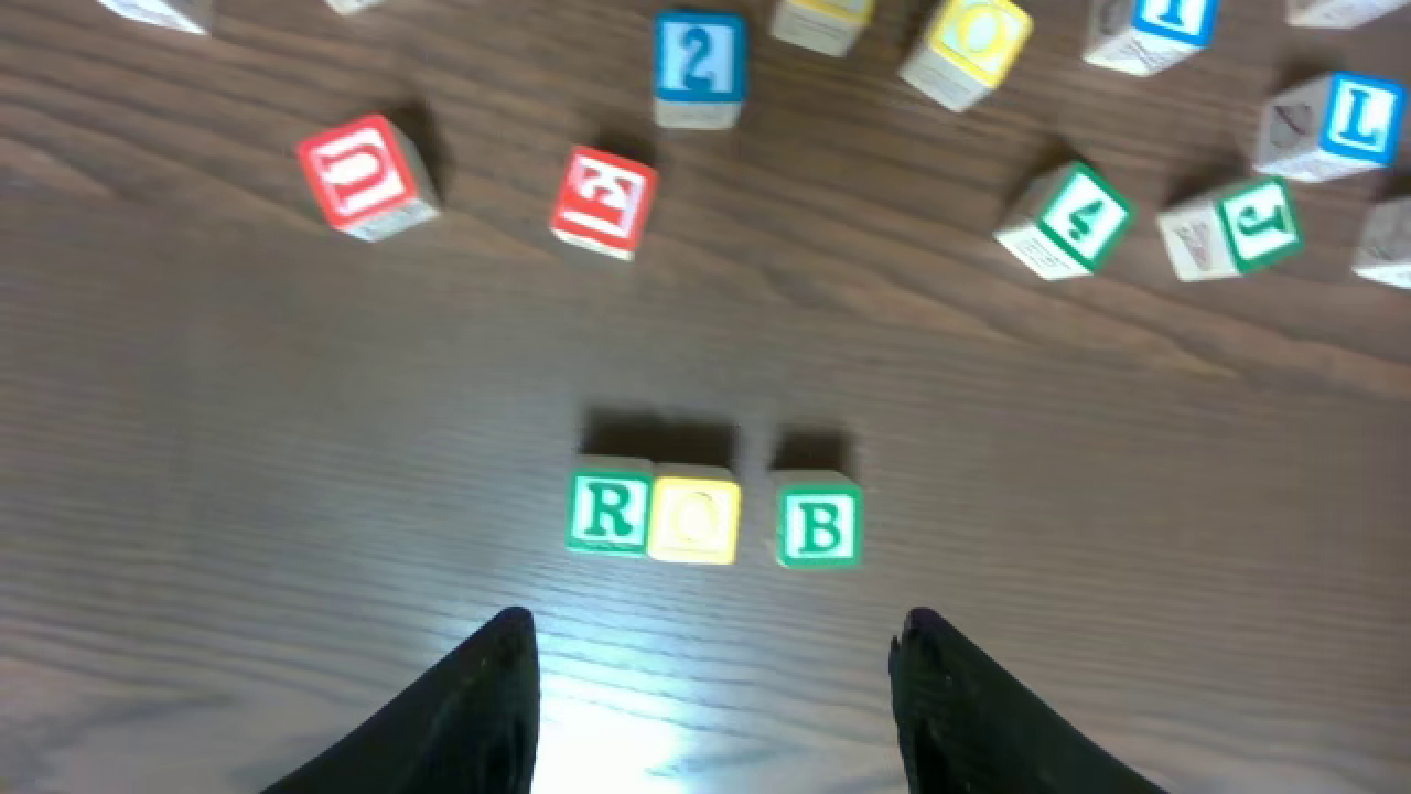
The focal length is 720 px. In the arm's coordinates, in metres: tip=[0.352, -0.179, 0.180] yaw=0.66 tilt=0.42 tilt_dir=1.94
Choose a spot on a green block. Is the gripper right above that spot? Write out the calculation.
Green block: pixel (609, 488)
Spot straight below the gripper: (650, 466)
Offset right in the picture ≈ -0.015 m
Offset up in the picture ≈ -0.006 m
Picture right, in the arm's axes = (cos(yaw), sin(yaw)) = (cos(0.66), sin(0.66)) = (0.790, 0.613)
Picture up, in the arm's axes = (-sin(yaw), cos(yaw)) = (-0.613, 0.790)
Move = offset right × picture right + offset up × picture up = -0.015 × (0.790, 0.613) + (-0.006) × (-0.613, 0.790) = (-0.008, -0.014) m
Goal = tip + move = (0.352, -0.179) + (-0.008, -0.014) = (0.344, -0.193) m
Distance to move = √((-0.008)² + (-0.014)²) = 0.016 m
Lined up (within 0.02 m)? 0.016 < 0.02, so yes
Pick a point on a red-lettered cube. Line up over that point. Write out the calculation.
Red-lettered cube: pixel (364, 168)
Spot straight below the gripper: (650, 466)
Offset right in the picture ≈ -0.095 m
Offset up in the picture ≈ 0.101 m
Picture right, in the arm's axes = (cos(yaw), sin(yaw)) = (cos(0.66), sin(0.66)) = (0.790, 0.613)
Picture up, in the arm's axes = (-sin(yaw), cos(yaw)) = (-0.613, 0.790)
Move = offset right × picture right + offset up × picture up = -0.095 × (0.790, 0.613) + 0.101 × (-0.613, 0.790) = (-0.137, 0.022) m
Goal = tip + move = (0.352, -0.179) + (-0.137, 0.022) = (0.215, -0.157) m
Distance to move = √((-0.137)² + 0.022²) = 0.139 m
Lined up already (within 0.02 m)? 0.139 ≥ 0.02, so no
